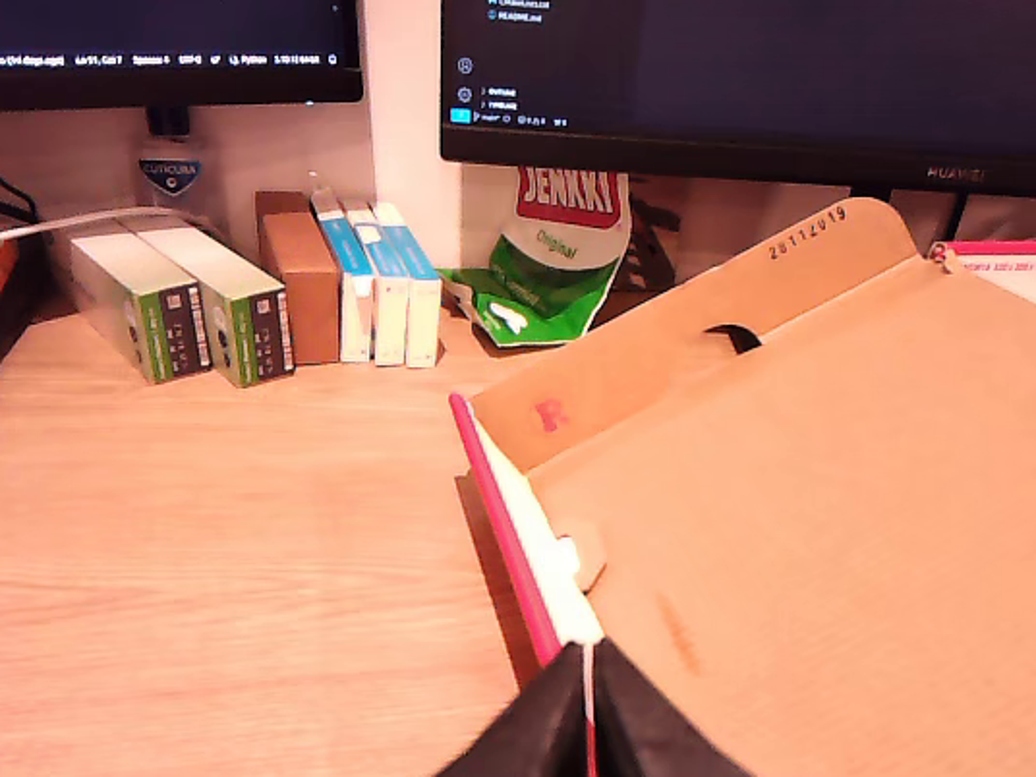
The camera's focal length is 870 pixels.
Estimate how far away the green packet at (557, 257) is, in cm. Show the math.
Actual size: about 8.3 cm
Endpoints: (508, 219), (606, 295)
Size in the image = sqrt((606 - 508)^2 + (295 - 219)^2) = 124 px
Distance from the camera = focal length * actual size / size in the image = 870 * 8.3 / 124 = 58.2 cm
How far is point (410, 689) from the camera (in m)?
0.293
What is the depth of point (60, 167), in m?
0.531
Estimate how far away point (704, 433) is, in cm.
36.9
